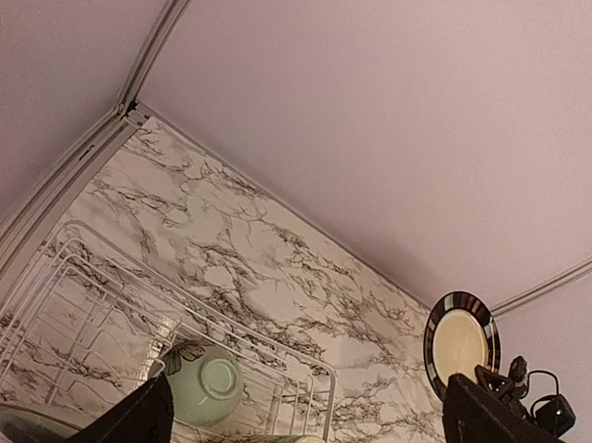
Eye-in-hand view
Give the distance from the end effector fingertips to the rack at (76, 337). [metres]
0.383 metres.
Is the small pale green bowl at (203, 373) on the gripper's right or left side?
Left.
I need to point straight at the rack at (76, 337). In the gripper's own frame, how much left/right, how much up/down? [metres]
Left by 0.287 metres, then down by 0.177 metres.
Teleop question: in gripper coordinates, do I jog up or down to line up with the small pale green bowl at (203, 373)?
Down.
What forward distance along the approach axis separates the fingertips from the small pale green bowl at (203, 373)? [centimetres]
18.1 centimetres.
